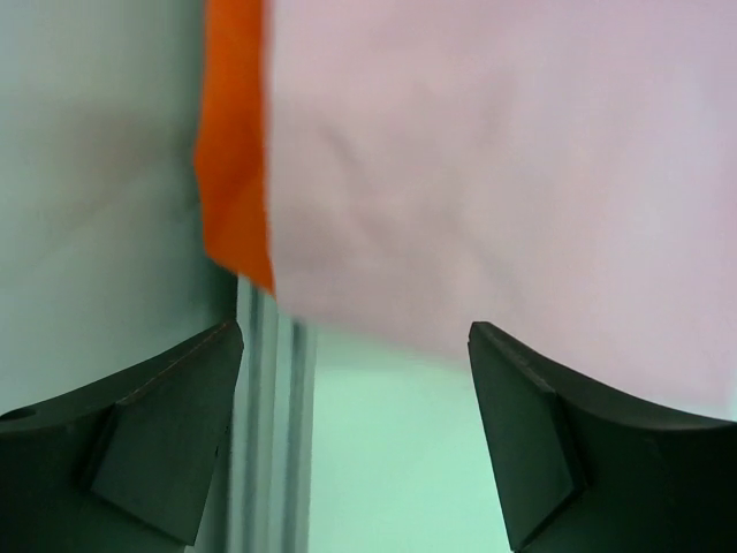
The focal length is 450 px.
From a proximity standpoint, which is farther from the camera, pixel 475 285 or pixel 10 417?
pixel 475 285

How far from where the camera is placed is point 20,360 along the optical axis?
195 millimetres

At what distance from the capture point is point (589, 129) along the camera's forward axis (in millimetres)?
229

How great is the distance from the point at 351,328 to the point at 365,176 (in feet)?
0.26

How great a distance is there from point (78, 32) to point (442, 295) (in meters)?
0.22

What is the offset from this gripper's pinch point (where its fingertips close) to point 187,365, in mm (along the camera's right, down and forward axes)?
(-38, 3, -43)

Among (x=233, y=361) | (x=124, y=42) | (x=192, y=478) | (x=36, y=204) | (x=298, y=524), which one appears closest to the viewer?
(x=192, y=478)

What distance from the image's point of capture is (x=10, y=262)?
18.7 centimetres

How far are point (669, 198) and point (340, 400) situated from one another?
20.7cm

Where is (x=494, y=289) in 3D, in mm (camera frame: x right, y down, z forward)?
(66, 4, 243)

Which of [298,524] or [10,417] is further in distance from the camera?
[298,524]

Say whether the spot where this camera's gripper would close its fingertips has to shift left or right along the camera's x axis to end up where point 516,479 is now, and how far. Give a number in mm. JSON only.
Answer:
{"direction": "right", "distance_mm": 40}

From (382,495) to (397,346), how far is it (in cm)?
9.2

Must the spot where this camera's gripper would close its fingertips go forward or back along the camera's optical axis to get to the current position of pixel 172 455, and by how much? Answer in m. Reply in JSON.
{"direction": "back", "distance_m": 0.051}

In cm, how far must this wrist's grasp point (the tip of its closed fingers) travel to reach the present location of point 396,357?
11.1

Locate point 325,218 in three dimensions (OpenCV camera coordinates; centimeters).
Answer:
(-2.3, -3.3, 22.8)

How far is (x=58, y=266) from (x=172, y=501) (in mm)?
162

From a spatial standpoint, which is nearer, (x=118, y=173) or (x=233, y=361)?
(x=233, y=361)

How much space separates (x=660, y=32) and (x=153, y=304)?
1.034 ft

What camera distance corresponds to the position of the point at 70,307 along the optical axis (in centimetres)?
21.9

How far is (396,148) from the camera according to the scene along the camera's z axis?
22.5 cm

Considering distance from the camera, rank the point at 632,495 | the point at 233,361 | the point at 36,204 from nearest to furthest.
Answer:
the point at 632,495, the point at 233,361, the point at 36,204

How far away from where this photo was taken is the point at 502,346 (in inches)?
4.63

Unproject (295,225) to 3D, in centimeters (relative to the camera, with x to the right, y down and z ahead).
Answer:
(-3.9, -2.9, 22.9)

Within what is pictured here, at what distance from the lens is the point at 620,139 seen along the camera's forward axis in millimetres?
228

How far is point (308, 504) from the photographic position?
274 millimetres

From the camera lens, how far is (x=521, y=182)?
234mm
